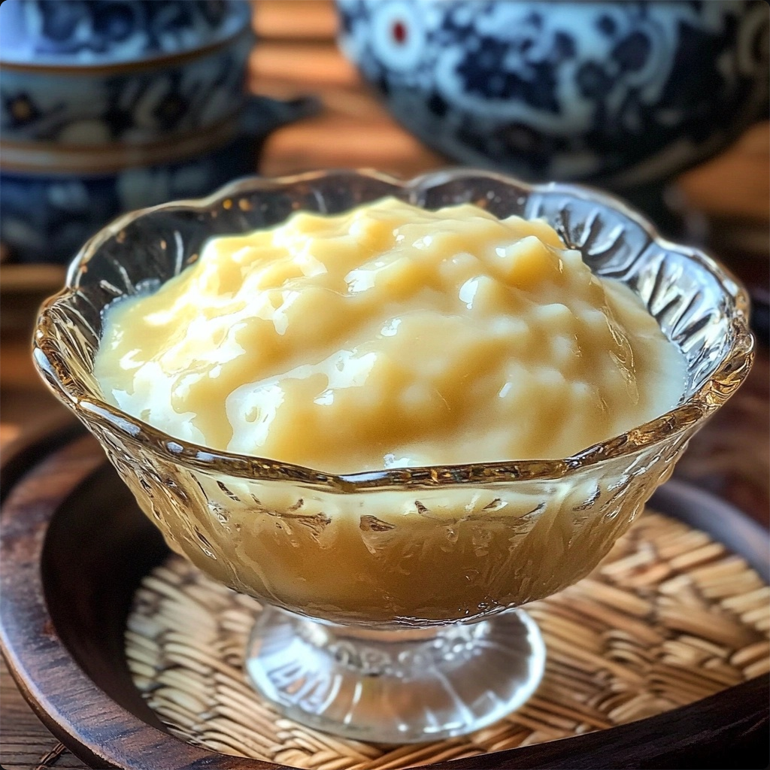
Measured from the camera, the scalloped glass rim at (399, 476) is 235 mm away.
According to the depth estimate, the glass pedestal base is 297 mm from the camera.
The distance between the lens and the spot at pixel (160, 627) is 305 mm.
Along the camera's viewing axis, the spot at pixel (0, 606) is 287 mm out.
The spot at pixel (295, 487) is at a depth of 241 mm.
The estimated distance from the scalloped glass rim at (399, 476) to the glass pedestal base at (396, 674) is 74 mm.
